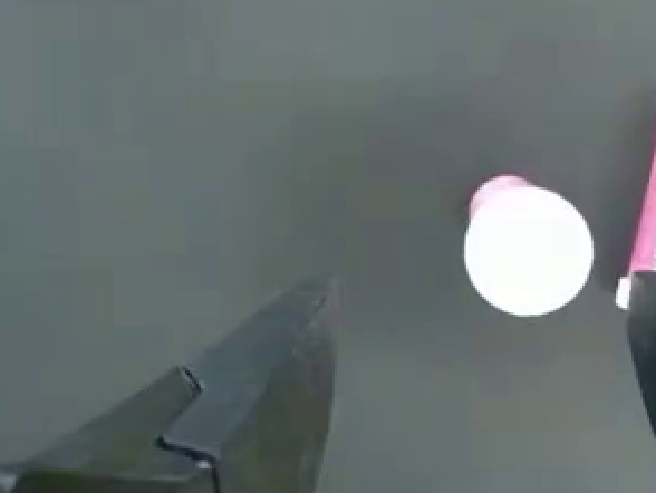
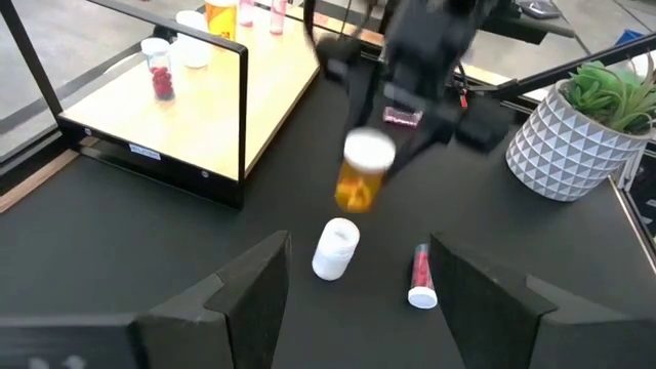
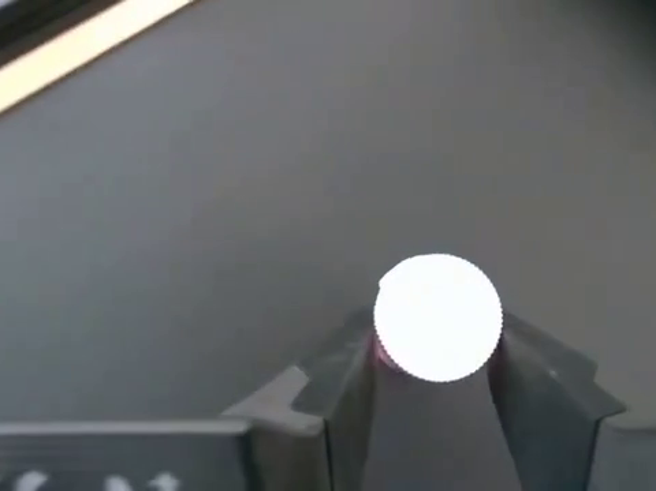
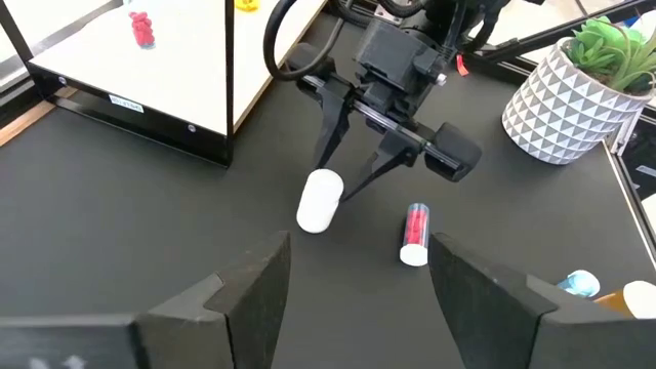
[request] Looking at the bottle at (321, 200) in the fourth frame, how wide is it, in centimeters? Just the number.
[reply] 3.6
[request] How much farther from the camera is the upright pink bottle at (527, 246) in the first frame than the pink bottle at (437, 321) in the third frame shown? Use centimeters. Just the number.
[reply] 5.4
